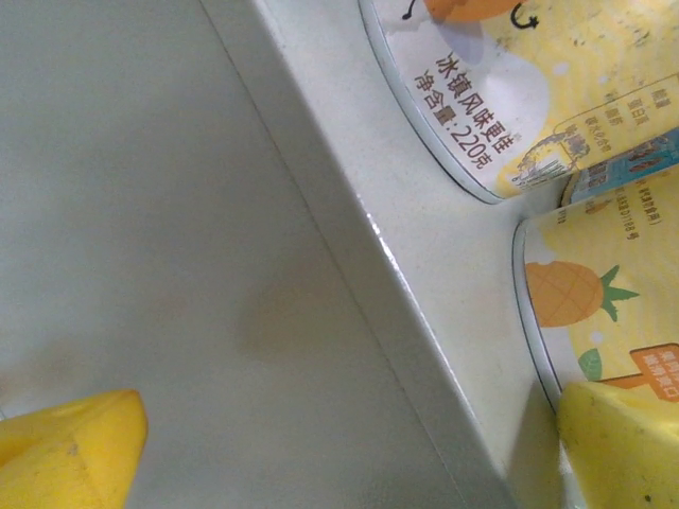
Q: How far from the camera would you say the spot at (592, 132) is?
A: about 86mm
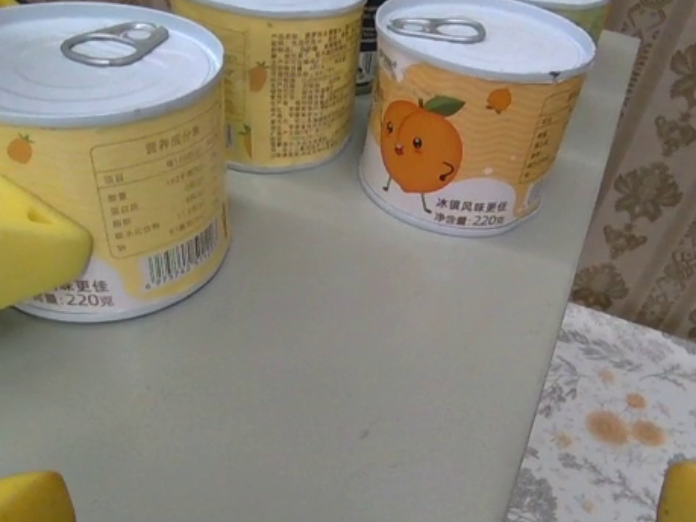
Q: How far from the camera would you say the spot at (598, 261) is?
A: about 689mm
